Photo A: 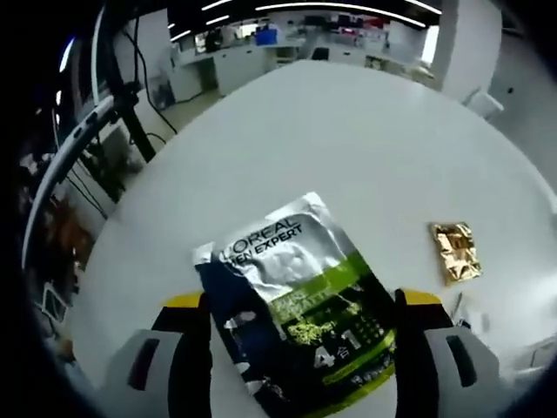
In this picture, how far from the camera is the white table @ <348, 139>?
220 millimeters.
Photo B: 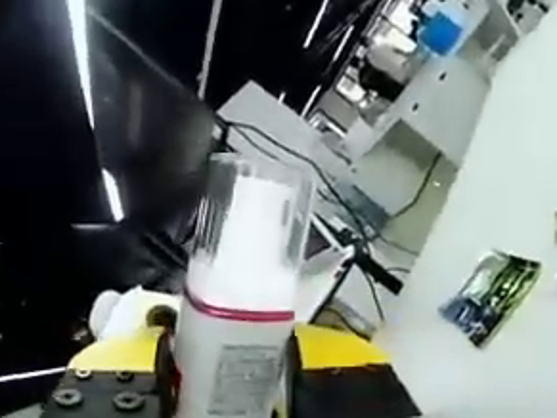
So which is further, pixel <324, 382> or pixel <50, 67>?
Pixel <50, 67>.
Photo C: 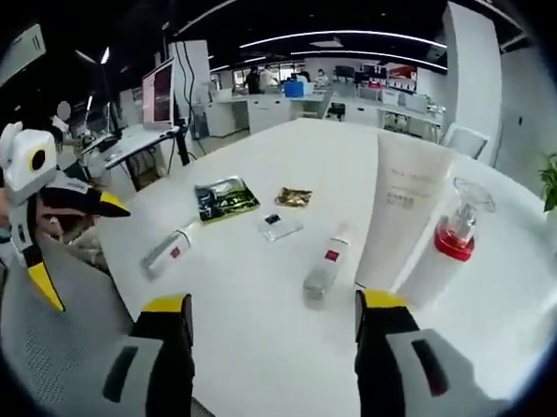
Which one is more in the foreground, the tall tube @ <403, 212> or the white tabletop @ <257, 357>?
The tall tube.
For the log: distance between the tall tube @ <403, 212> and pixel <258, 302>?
185 millimeters.
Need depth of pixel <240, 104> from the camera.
3397 millimeters.
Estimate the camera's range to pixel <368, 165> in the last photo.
517 millimeters.
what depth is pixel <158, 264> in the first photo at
130 millimeters.
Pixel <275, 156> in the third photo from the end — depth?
202 millimeters.
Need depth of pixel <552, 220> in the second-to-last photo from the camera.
426 millimeters.
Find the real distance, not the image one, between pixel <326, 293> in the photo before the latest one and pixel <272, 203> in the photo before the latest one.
642 millimeters.
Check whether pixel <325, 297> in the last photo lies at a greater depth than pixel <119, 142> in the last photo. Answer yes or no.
No.
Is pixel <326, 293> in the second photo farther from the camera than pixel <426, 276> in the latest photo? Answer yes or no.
Yes.
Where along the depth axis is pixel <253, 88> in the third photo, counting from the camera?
3923 millimeters.
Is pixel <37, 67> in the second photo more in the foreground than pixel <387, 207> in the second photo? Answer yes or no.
Yes.
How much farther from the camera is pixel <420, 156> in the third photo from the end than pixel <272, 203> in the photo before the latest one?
99 millimeters.
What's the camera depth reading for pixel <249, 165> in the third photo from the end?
194 millimeters.
